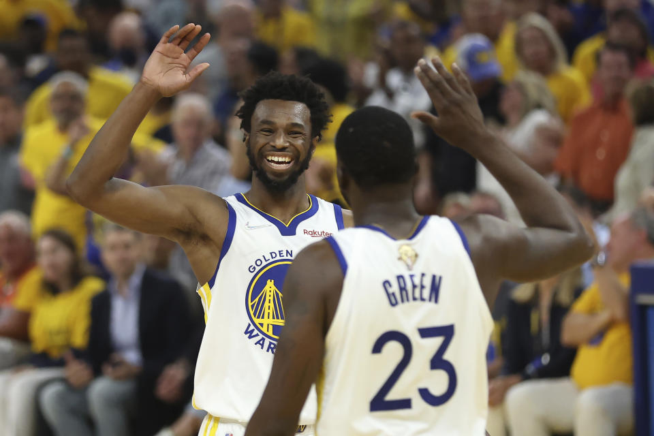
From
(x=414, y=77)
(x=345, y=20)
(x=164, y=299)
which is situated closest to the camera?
(x=164, y=299)

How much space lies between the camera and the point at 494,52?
1875 cm

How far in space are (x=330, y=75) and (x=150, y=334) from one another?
240 cm

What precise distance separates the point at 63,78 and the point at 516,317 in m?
5.87

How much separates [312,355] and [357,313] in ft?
0.58

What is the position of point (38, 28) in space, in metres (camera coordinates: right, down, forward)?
(-3.54, -2.32, 23.37)

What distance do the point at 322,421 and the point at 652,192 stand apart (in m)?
7.73

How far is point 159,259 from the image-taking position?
15.5m

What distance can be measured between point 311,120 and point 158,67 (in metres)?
1.13

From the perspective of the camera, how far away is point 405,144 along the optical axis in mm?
5738

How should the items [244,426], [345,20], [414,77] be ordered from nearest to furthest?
[244,426], [414,77], [345,20]

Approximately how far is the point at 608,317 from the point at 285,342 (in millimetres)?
6959

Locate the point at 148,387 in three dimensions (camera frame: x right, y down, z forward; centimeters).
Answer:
(-132, 125, 1411)

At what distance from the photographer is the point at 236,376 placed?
730 cm

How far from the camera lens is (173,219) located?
24.0ft

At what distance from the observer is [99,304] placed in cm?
1485

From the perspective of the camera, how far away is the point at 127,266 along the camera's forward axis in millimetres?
14906

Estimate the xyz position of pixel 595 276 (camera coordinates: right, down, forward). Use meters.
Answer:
(1.70, 0.37, 12.12)

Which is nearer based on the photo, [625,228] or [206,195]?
[206,195]

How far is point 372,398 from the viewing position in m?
5.47

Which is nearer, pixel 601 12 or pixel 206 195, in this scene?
pixel 206 195

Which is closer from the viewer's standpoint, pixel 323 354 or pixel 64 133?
pixel 323 354

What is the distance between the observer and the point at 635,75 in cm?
1625
